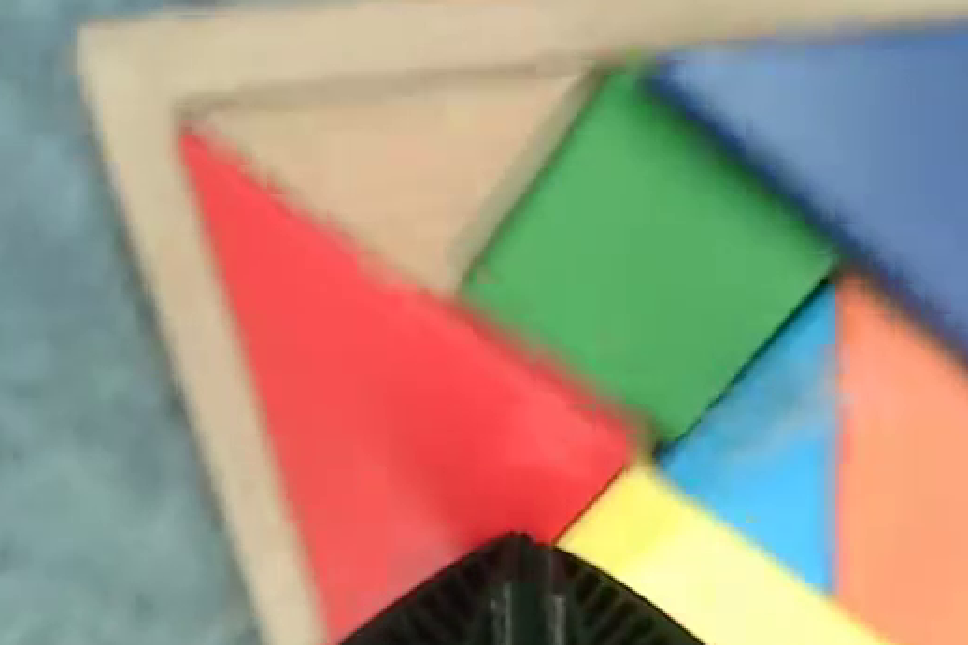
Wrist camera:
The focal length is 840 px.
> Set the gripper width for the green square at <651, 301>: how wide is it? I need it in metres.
0.04 metres.
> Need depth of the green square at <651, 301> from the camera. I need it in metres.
0.11 metres.
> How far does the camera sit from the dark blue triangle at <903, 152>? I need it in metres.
0.10 metres.
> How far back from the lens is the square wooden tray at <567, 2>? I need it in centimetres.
10 centimetres.
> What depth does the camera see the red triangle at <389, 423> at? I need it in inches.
4 inches.
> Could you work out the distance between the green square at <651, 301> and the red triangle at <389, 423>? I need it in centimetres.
4 centimetres.
